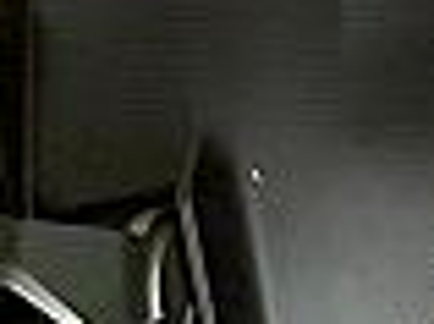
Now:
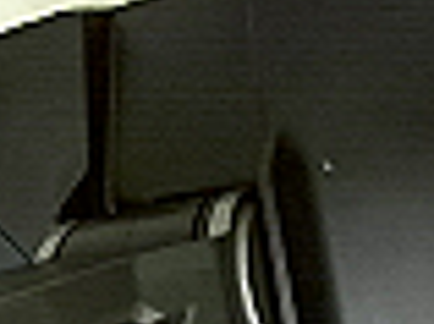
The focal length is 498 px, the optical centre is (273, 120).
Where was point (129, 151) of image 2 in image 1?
[48, 144]
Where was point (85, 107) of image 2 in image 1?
out of view
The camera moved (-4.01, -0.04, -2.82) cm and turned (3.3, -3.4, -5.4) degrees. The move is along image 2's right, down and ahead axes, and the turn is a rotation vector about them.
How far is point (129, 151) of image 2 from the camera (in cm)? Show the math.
Match in image 1: (48, 144)
Lens distortion: small
With the camera's turn undone = (48, 144) rotated by (-3.3, 3.4, 5.4) degrees = (79, 152)
Parallax in x = 79 - 129 = -50 px
Pixels from centre = 79 - 273 = -194 px
Depth = (focal length * move right - pixels from centre * move ahead) / parallax = (498 * (-4.01) - (-194) * (-2.82)) / (-50) = (-1996.98 - 547.08) / (-50) = -2544.06 / (-50) = 50.9 cm
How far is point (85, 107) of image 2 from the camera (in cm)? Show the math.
Match in image 1: out of view, so can't triangulate
Estimated depth ≈ 50.9 cm
